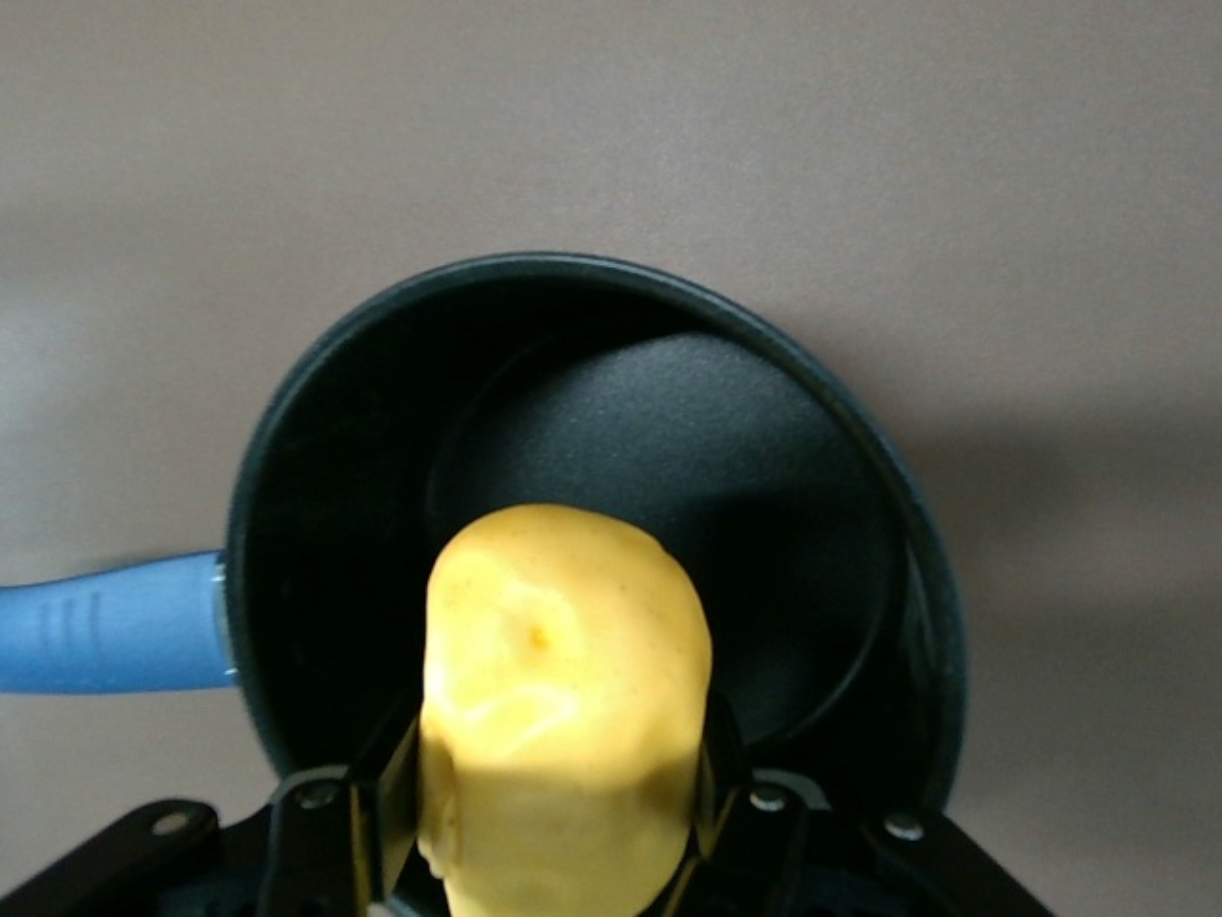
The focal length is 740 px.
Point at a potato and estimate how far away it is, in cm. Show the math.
Position in the image: (564, 717)
Edge pixels: (423, 708), (705, 715)
Apparent span = sqrt((705 - 423)**2 + (715 - 708)**2) = 282 px
Actual span ~ 5.0 cm
Distance from the camera = focal length * actual span / apparent span = 740 * 5.0 / 282 = 13.1 cm
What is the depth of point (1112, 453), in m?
0.196
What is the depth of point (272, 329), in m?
0.274
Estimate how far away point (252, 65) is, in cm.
26.0
